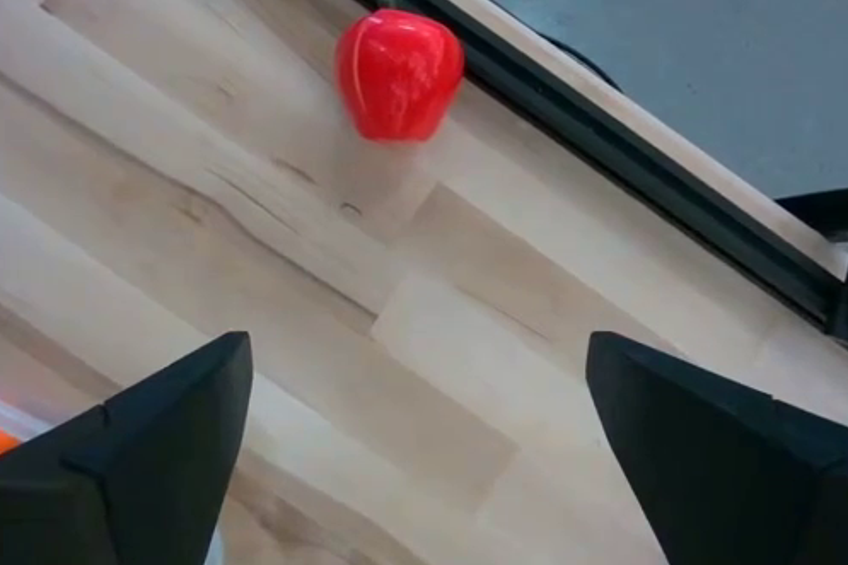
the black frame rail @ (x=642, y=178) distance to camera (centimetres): 27.8
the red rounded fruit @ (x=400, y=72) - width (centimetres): 5.7
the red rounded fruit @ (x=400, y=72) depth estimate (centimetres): 24.2
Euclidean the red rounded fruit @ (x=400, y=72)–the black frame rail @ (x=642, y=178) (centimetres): 13.4
